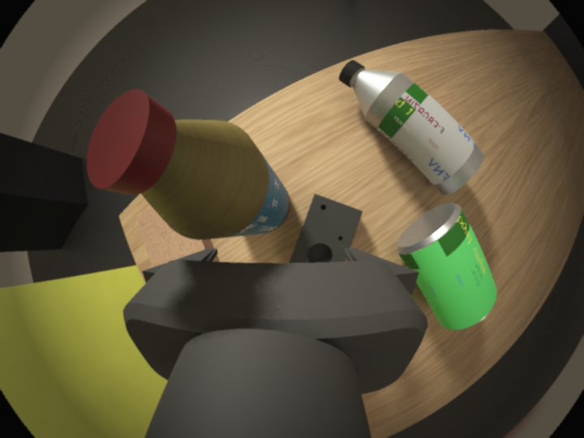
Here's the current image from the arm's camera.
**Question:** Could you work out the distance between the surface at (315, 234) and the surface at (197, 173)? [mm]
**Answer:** 139 millimeters.

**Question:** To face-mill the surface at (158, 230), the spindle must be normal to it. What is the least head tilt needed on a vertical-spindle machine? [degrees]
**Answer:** 0 deg.

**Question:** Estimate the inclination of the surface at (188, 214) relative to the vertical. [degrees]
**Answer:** 26 deg.

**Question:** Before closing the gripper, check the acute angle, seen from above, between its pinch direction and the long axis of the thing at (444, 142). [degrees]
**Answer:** 44 deg.

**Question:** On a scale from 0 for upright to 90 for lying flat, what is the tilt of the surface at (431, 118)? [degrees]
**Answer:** 74 deg.

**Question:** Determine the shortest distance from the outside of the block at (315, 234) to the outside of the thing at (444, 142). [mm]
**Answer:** 75 millimeters.

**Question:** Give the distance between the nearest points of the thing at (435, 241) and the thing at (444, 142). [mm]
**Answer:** 10 millimeters.

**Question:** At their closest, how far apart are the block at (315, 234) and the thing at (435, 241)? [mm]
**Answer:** 42 millimeters.

